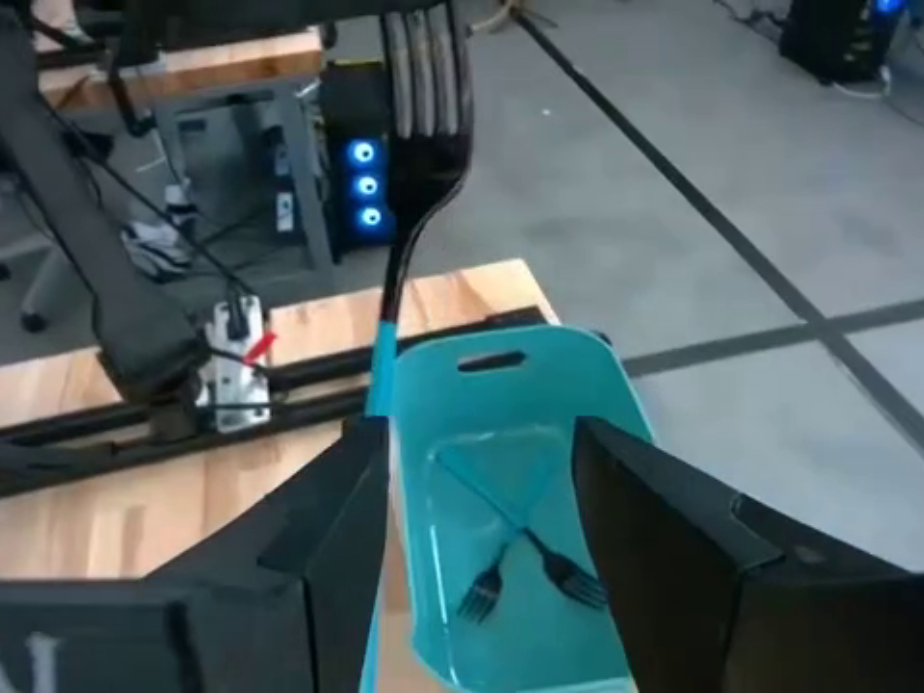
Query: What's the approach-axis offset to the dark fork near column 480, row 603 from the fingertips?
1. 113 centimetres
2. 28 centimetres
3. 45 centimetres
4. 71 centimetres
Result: 2. 28 centimetres
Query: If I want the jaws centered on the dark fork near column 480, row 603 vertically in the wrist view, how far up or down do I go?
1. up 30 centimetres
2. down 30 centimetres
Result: 2. down 30 centimetres
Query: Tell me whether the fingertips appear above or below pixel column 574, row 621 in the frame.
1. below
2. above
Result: 2. above
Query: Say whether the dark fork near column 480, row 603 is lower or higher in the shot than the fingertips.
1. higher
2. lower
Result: 2. lower
